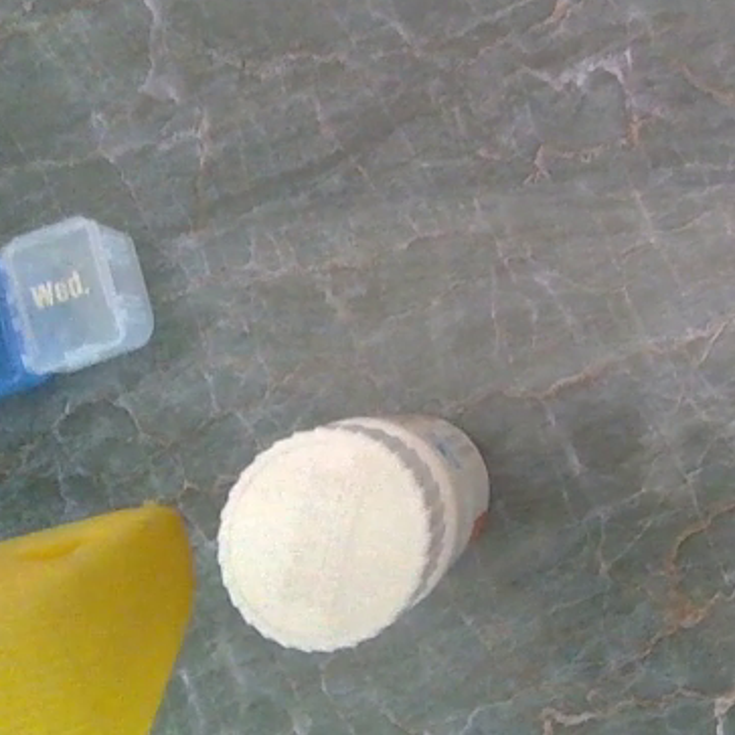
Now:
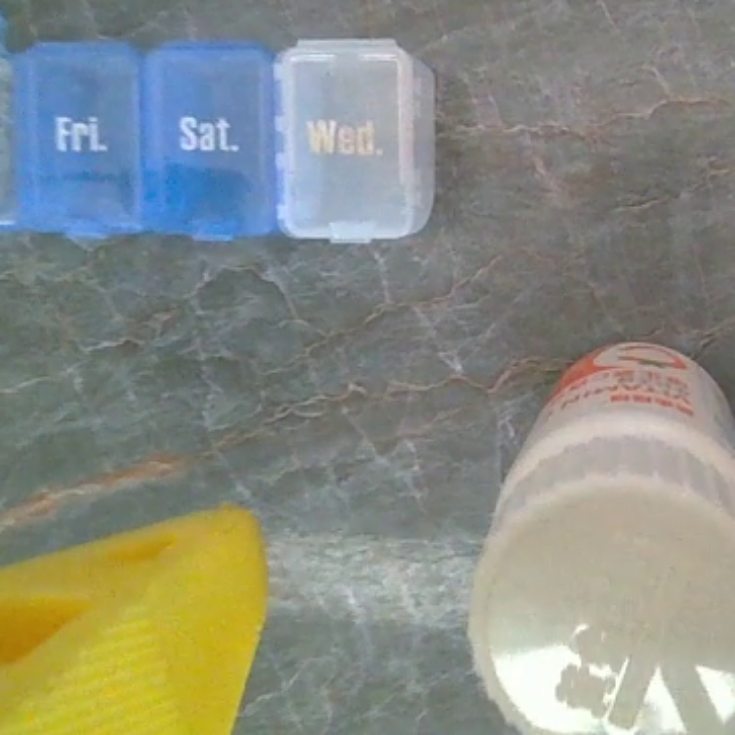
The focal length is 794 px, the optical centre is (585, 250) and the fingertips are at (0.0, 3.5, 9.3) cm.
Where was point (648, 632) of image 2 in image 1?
[338, 539]
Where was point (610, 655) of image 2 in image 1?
[313, 560]
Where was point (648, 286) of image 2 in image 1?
[415, 373]
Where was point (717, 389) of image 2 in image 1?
[470, 444]
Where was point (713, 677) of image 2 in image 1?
[384, 562]
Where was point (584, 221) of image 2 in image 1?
[364, 330]
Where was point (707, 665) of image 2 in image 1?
[379, 553]
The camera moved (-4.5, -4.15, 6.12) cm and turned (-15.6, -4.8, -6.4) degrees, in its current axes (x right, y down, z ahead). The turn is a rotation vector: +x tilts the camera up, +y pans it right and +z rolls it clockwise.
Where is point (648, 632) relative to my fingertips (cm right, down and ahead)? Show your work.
Same point in image 1: (338, 539)
Lens distortion: small
Corrected for the turn = (338, 539) rotated by (15.6, 4.8, 6.4) degrees = (404, 285)
Parallax in y = 285 - 632 = -347 px
Pixels from centre = 285 - 250 = 35 px
Depth = (focal length * move down - pixels from centre * move ahead) / parallax = (794 * (-4.15) - 35 * 6.12) / (-347) = (-3295.1 - 214.2) / (-347) = -3509.3 / (-347) = 10.1 cm
Right of the camera = (x - centre x) * depth / focal length = (648 - 585) * 10.1 / 794 = 0.8 cm
Down from the camera = (y - centre y) * depth / focal length = (632 - 250) * 10.1 / 794 = 4.9 cm
Offset = (right, down, depth) - fingertips = (0.8, 4.9, 10.1) - (0.0, 3.5, 9.3) = (0.8, 1.4, 0.8) cm
Between the fingers? maybe
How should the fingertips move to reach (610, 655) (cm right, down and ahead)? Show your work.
Same point in image 1: (313, 560)
Lens distortion: small
Corrected for the turn = (313, 560) rotated by (15.6, 4.8, 6.4) degrees = (381, 300)
Parallax in y = 300 - 655 = -355 px
Pixels from centre = 300 - 250 = 50 px
Depth = (focal length * move down - pixels from centre * move ahead) / parallax = (794 * (-4.15) - 50 * 6.12) / (-355) = (-3295.1 - 306) / (-355) = -3601.1 / (-355) = 10.1 cm
Right of the camera = (x - centre x) * depth / focal length = (610 - 585) * 10.1 / 794 = 0.3 cm
Down from the camera = (y - centre y) * depth / focal length = (655 - 250) * 10.1 / 794 = 5.2 cm
Offset = (right, down, depth) - fingertips = (0.3, 5.2, 10.1) - (0.0, 3.5, 9.3) = (0.3, 1.7, 0.8) cm
Between the fingers? no
